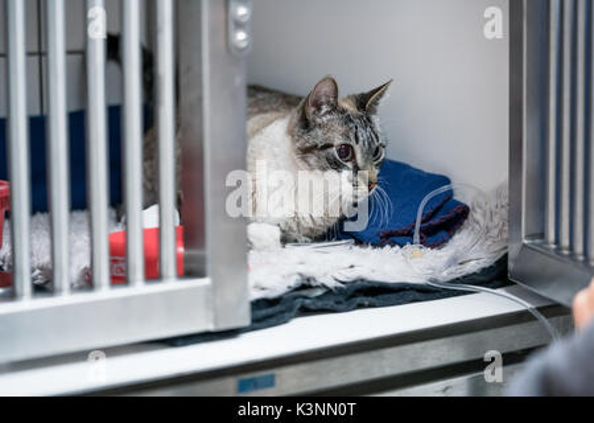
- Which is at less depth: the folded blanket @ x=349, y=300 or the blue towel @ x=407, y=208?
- the folded blanket
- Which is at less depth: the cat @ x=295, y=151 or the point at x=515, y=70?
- the point at x=515, y=70
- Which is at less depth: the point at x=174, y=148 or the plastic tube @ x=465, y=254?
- the point at x=174, y=148
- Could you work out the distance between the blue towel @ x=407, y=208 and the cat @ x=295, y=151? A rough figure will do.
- Close to 16 centimetres.
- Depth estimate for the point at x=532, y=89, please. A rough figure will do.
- I'd say 110 centimetres.
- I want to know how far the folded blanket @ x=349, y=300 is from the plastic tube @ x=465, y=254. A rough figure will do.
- Straight line: 19 centimetres.
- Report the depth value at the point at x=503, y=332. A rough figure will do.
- Its depth is about 105 centimetres.
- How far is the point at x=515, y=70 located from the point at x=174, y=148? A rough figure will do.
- Roughly 39 centimetres in a straight line.
